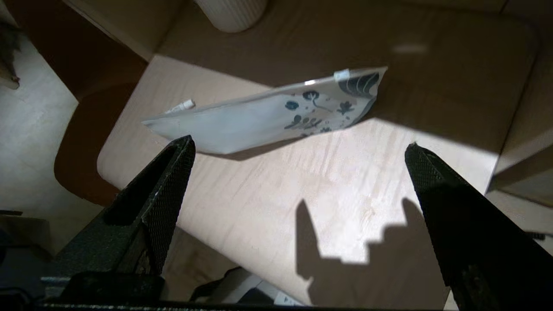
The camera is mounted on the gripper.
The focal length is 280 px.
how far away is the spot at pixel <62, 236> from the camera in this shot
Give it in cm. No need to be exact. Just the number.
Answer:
148
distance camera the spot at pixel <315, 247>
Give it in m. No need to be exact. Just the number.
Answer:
0.28
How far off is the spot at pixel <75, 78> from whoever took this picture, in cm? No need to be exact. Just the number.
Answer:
92
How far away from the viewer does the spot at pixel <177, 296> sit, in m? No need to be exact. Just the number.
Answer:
1.14
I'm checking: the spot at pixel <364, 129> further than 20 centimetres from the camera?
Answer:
Yes.
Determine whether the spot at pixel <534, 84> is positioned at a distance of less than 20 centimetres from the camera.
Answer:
No.
